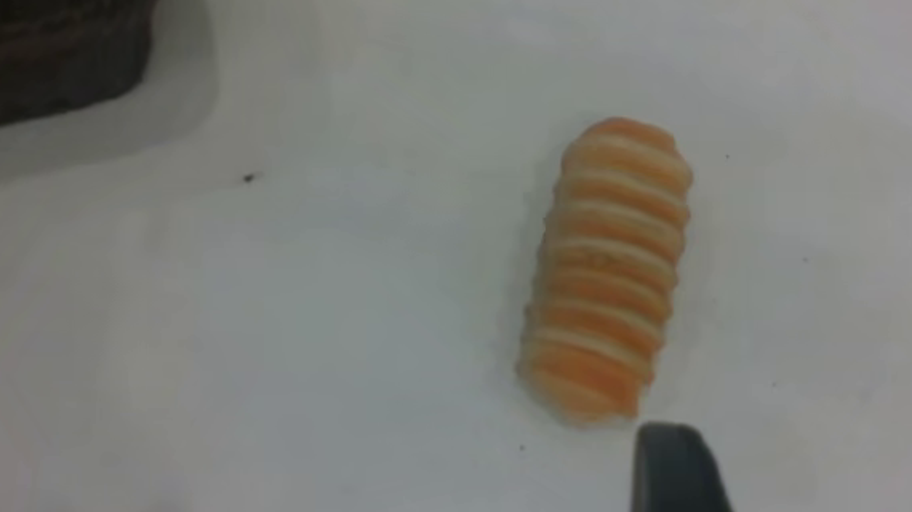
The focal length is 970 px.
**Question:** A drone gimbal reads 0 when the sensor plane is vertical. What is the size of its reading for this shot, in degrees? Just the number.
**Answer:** 65

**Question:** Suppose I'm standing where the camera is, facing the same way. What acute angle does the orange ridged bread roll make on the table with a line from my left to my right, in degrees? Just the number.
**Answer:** 77

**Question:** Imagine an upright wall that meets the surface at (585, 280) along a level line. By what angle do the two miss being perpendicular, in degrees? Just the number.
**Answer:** 11

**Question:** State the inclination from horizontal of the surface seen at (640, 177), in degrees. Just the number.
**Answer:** 11

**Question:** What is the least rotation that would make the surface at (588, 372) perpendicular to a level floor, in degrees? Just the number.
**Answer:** 75

